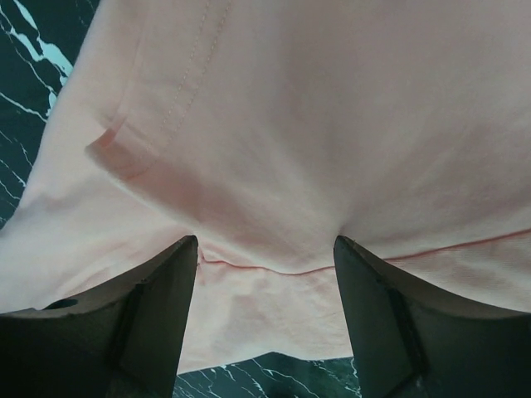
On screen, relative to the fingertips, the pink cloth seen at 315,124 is higher.
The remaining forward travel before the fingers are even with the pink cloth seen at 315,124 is 2.6 centimeters.
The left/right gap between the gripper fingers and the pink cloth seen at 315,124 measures 2.1 centimeters to the right.
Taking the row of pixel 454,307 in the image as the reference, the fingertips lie above it.
